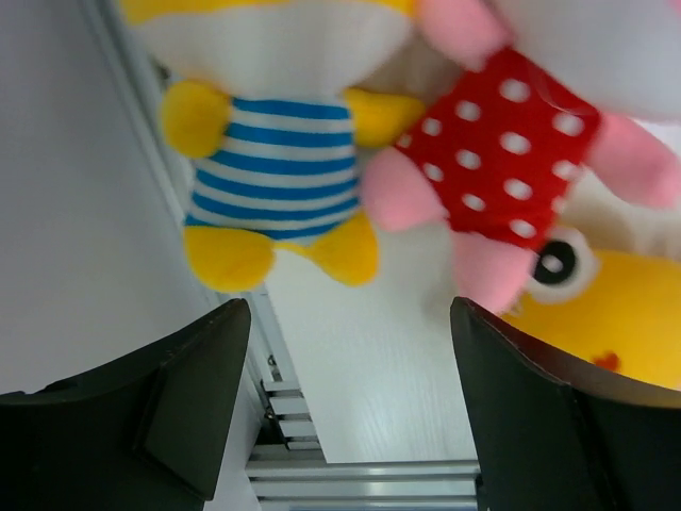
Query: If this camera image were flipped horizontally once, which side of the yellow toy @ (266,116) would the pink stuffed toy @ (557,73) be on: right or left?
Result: left
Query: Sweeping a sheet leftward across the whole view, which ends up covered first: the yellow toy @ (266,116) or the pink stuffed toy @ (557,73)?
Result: the pink stuffed toy
